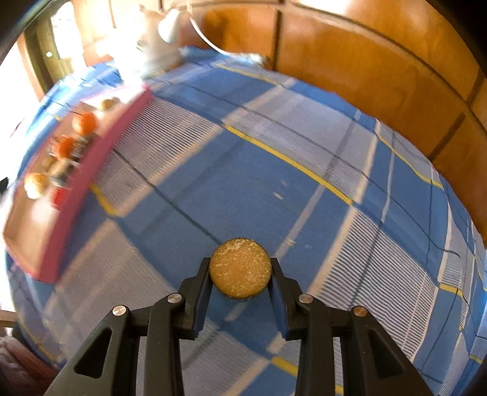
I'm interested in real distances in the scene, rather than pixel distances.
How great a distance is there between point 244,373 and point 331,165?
0.214m

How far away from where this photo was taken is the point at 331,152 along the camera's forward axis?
194 millimetres

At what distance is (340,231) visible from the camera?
0.152m

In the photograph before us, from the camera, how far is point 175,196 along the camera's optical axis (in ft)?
0.533

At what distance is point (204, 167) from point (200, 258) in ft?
0.291

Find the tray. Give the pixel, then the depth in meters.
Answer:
[79,189], 0.141 meters

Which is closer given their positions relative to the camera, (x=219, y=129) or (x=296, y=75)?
(x=219, y=129)

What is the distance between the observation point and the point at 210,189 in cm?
16.7

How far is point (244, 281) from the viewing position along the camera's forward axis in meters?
0.097

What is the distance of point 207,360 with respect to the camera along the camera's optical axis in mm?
103

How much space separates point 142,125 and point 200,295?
229 mm

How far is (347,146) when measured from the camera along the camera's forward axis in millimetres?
201

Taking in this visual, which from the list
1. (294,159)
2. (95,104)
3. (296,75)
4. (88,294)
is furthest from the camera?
(296,75)

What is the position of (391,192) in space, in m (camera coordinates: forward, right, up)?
(0.173, 0.186, 0.025)

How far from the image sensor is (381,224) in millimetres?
155

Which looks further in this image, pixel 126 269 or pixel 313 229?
pixel 313 229

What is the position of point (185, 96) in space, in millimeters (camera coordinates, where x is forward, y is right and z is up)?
(235, -82, 175)

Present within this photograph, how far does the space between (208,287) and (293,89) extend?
31.6 cm
